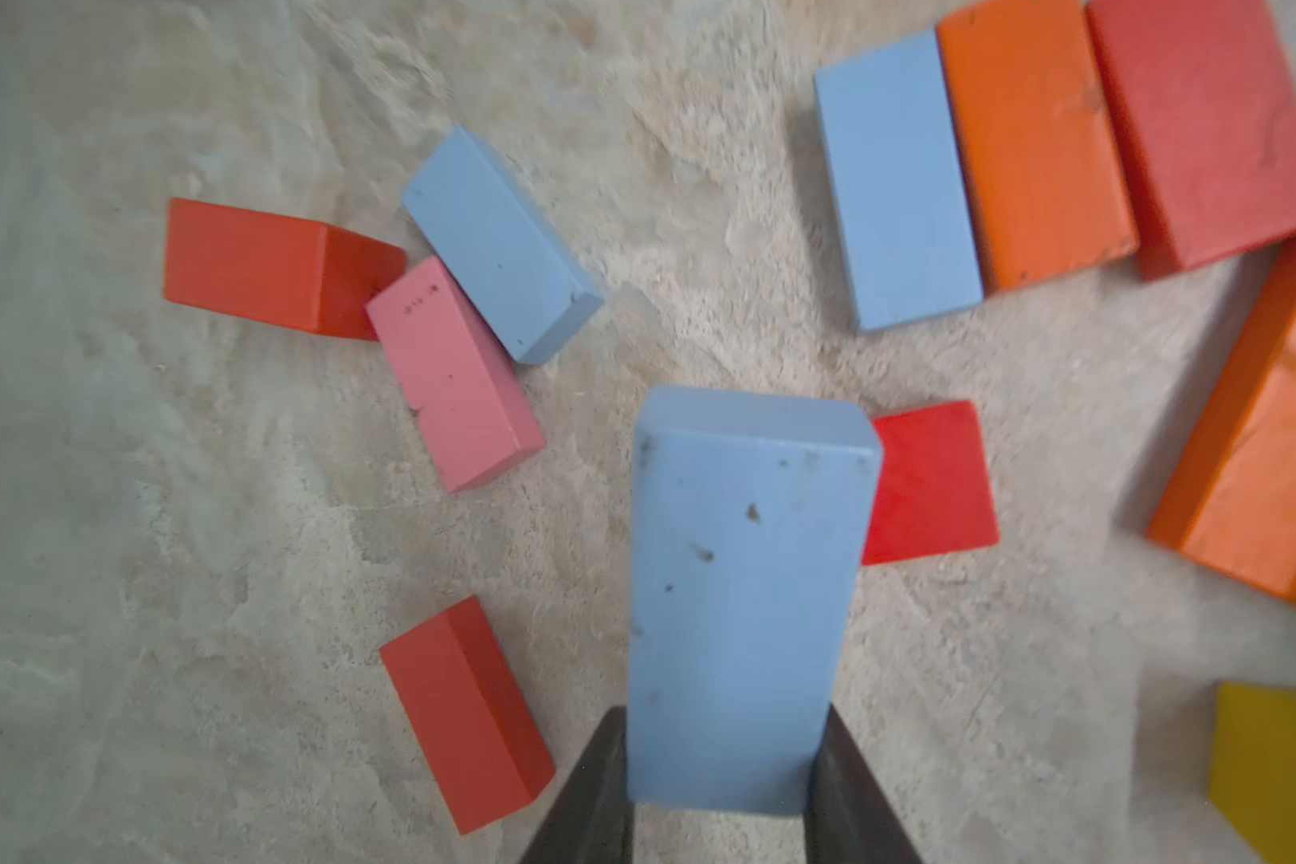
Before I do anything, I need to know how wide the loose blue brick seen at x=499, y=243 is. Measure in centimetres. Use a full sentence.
From the image, the width of the loose blue brick seen at x=499, y=243 is estimated at 3.0 cm.
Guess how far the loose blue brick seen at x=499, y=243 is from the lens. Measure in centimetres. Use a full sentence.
The loose blue brick seen at x=499, y=243 is at a depth of 14.7 cm.
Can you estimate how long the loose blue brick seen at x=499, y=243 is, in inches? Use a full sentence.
Taking its longest dimension, the loose blue brick seen at x=499, y=243 measures about 2.4 in.
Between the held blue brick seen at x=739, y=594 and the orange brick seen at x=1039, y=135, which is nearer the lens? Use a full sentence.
Of the held blue brick seen at x=739, y=594 and the orange brick seen at x=1039, y=135, the one nearer the lens is the held blue brick.
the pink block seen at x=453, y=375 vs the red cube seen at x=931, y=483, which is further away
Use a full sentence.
Comparing the red cube seen at x=931, y=483 and the pink block seen at x=453, y=375, the more distant object is the pink block.
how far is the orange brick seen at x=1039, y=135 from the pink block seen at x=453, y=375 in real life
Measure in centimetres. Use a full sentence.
As the crow flies, the pink block seen at x=453, y=375 to the orange brick seen at x=1039, y=135 is 15.8 cm.
